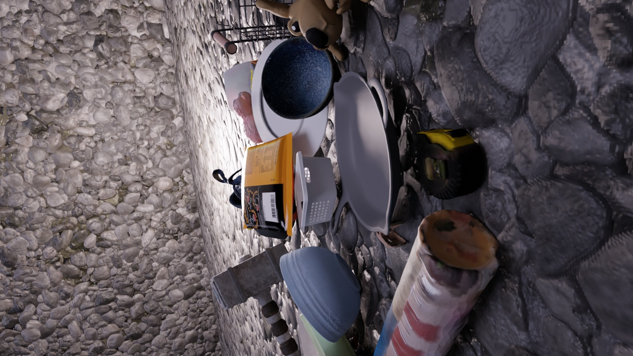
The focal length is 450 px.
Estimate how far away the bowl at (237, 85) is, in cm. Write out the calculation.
Edges: (240, 63), (233, 109)
Physical size ≈ 9.9 cm
Apparent size = √((240 - 233)² + (109 - 63)²) = 47 px
Distance from the camera = focal length × physical size / apparent size = 450 × 9.9 / 47 = 94.8 cm
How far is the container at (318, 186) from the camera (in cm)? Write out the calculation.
Edges: (300, 151), (311, 225)
Physical size ≈ 11.4 cm
Apparent size = √((311 - 300)² + (225 - 151)²) = 75 px
Distance from the camera = focal length × physical size / apparent size = 450 × 11.4 / 75 = 68.4 cm
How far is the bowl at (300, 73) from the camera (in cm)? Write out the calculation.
Edges: (299, 37), (299, 119)
Physical size ≈ 11.7 cm
Apparent size = 119 - 37 = 82 px
Distance from the camera = focal length × physical size / apparent size = 450 × 11.7 / 82 = 64.2 cm
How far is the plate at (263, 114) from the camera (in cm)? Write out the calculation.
Edges: (260, 54), (313, 155)
Physical size ≈ 18.9 cm
Apparent size = √((313 - 260)² + (155 - 54)²) = 114 px
Distance from the camera = focal length × physical size / apparent size = 450 × 18.9 / 114 = 74.6 cm
